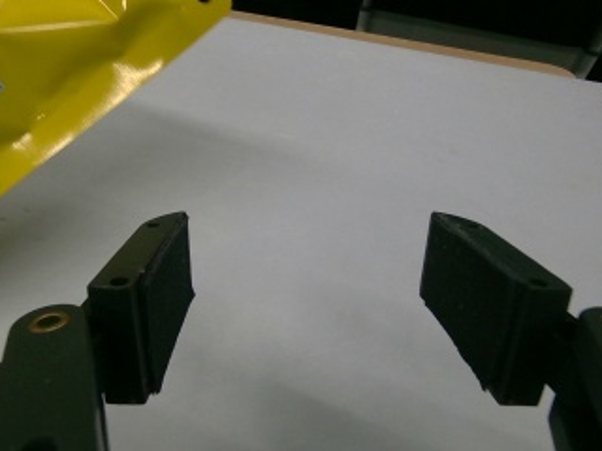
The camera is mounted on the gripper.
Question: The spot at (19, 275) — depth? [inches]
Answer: 7.1

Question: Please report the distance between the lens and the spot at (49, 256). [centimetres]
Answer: 19.0

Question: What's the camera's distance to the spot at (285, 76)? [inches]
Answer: 14.6

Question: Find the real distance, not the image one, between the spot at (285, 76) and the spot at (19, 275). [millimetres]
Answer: 273

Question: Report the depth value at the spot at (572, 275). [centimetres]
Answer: 22.3

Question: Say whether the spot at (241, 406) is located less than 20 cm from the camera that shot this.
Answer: Yes.

